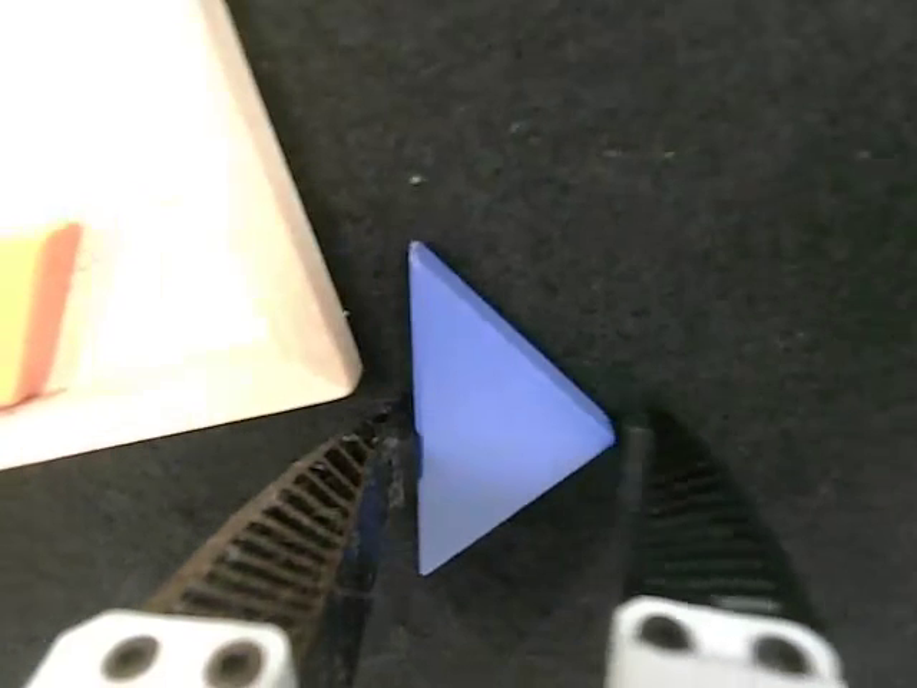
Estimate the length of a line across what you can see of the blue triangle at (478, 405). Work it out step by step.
Real span ≈ 3.5 cm
Edge pixels: (414, 408), (591, 401)
Span in pixels = sqrt((591 - 414)^2 + (408 - 401)^2) = 177 px
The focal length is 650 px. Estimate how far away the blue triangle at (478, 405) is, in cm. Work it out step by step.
Distance from the camera = focal length * real span / span in pixels = 650 * 3.5 / 177 = 12.9 cm
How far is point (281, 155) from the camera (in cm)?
10.9
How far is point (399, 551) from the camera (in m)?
0.15
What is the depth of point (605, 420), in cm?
12.9
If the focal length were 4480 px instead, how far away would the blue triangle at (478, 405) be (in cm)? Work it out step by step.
Distance from the camera = focal length * real span / span in pixels = 4480 * 3.5 / 177 = 88.6 cm
